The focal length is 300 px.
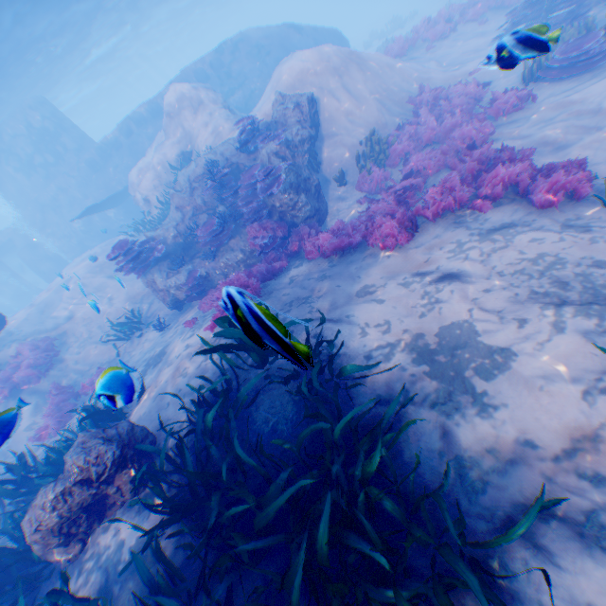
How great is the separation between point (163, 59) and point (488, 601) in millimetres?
68126

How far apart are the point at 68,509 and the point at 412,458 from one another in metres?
4.78

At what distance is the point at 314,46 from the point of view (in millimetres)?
20312

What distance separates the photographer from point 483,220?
6008 mm

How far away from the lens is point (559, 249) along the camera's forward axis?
15.6 feet

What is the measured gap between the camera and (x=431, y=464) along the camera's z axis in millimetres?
3488

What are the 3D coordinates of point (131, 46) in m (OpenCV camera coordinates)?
(-19.18, -28.58, 33.81)

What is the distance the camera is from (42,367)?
37.9ft

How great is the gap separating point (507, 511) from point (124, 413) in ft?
22.5

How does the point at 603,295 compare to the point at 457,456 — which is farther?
the point at 603,295

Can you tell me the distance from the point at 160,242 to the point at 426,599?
1171 centimetres

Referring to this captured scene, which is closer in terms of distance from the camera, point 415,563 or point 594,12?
point 415,563

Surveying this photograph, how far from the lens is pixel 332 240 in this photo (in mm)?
7387

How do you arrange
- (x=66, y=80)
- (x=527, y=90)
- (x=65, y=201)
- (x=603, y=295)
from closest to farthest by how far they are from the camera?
(x=603, y=295)
(x=527, y=90)
(x=65, y=201)
(x=66, y=80)

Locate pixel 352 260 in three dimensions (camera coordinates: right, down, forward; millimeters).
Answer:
(1130, -958, 6887)

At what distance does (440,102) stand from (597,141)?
19.0 feet

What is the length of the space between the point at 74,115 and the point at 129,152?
34.6m

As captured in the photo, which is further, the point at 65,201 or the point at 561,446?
the point at 65,201

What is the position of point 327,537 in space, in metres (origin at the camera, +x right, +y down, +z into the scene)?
(0.22, 2.14, 2.77)

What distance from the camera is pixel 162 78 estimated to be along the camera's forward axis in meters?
65.4

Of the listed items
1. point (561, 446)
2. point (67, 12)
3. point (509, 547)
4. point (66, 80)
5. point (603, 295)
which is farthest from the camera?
point (66, 80)

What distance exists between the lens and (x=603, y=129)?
675cm

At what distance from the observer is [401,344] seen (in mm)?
4723
